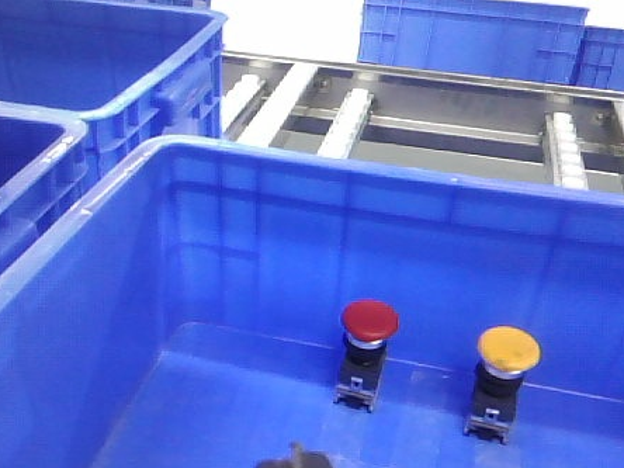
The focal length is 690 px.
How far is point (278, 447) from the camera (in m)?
0.451
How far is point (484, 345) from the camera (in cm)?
42.7
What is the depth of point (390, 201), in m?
0.442
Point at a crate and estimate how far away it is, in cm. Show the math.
Location: (506, 40)
Opposite edges: (363, 23), (578, 46)
Size in the image = √((578 - 363)² + (46 - 23)²) = 216 px
Physical size ≈ 34.1 cm
Depth = focal length × physical size / size in the image = 690 × 34.1 / 216 = 108.9 cm
